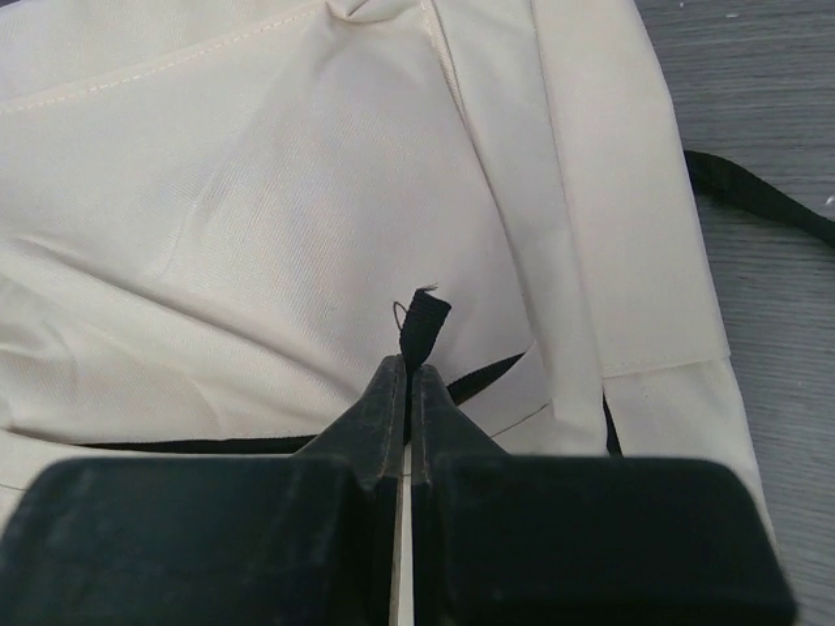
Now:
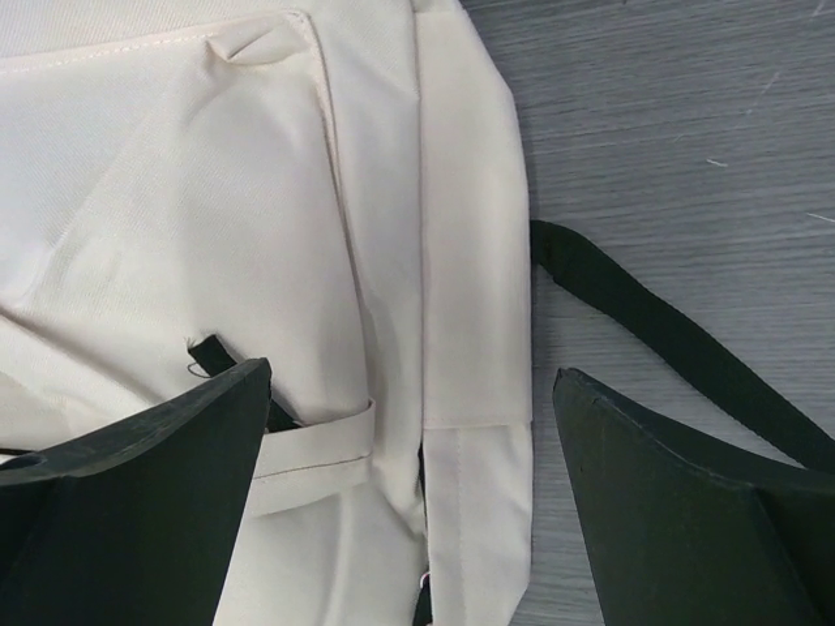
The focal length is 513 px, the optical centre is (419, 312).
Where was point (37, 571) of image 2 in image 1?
on the gripper
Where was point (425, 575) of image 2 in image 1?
hidden
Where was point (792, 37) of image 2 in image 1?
out of view
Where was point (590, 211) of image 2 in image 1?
out of view
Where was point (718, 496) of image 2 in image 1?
on the gripper
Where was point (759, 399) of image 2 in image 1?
out of view
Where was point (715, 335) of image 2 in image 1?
out of view
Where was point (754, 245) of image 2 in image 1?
out of view
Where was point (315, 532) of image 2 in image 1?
hidden
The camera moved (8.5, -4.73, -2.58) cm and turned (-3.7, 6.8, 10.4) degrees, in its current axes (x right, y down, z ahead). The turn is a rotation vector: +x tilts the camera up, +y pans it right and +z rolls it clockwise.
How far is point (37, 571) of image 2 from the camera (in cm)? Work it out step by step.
Same point in image 1: it moves with the camera, so can't triangulate
Depth by eye ≈ 6.2 cm
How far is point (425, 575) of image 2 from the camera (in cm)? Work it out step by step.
Same point in image 1: hidden, so can't triangulate
Depth by eye ≈ 22.1 cm
